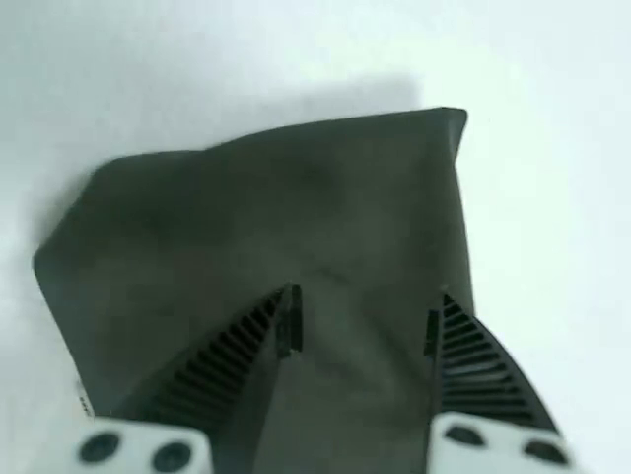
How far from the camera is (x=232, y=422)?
0.278ft

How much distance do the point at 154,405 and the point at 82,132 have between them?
0.364 feet

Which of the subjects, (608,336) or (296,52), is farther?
(608,336)

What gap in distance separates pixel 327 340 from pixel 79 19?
0.143 m

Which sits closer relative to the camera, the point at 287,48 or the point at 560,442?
the point at 560,442

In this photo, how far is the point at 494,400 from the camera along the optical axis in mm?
86

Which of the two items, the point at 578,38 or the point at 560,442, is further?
the point at 578,38

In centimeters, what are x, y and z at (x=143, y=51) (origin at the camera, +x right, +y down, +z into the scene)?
(-6.4, -6.5, 15.7)

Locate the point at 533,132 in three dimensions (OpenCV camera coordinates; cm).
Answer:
(9.8, -4.9, 20.9)

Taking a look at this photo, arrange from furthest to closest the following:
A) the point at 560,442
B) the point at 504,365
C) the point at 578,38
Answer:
1. the point at 578,38
2. the point at 504,365
3. the point at 560,442

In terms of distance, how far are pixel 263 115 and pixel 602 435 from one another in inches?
10.13

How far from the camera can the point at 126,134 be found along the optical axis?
160 millimetres

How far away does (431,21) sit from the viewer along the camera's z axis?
18.5 centimetres

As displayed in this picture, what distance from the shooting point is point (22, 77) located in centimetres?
14.7

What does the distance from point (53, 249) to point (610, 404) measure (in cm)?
28.8

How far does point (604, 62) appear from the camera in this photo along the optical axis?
0.214m

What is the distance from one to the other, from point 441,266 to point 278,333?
0.088 m

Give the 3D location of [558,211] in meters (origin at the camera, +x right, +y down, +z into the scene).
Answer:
(0.115, -0.013, 0.220)

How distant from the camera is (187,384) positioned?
0.091 metres

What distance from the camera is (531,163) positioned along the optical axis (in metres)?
0.211

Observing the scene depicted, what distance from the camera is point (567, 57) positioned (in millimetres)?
207

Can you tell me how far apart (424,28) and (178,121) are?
107 mm

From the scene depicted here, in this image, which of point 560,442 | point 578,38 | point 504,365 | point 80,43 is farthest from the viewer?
point 578,38
